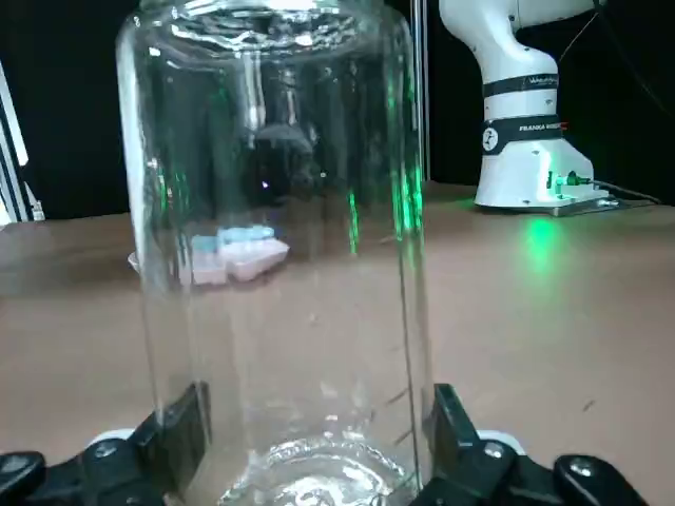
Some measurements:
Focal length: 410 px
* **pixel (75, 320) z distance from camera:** 13.5 inches
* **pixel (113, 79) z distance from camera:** 41.4 inches
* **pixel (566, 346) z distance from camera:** 9.5 inches
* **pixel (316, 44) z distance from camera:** 3.7 inches
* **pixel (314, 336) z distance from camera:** 4.2 inches
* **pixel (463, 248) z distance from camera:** 19.0 inches
